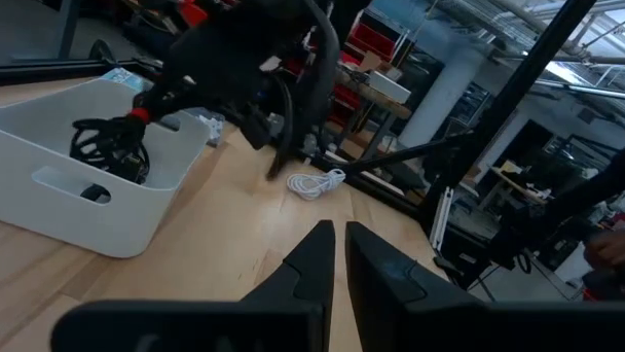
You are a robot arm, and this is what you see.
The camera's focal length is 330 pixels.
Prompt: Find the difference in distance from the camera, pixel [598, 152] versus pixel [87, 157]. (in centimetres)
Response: 357 cm.

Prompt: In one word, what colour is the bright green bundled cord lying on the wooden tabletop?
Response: White

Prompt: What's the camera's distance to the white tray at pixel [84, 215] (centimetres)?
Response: 25 cm.

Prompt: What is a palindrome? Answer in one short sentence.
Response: A palindrome is a word or phrase that reads the same forwards and backwards.

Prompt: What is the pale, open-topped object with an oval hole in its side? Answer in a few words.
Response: A plastic storage bin

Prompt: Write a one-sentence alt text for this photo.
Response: A robot gripper points across a wooden table in a workshop, where another dark arm hangs near a bin and a coiled cord.

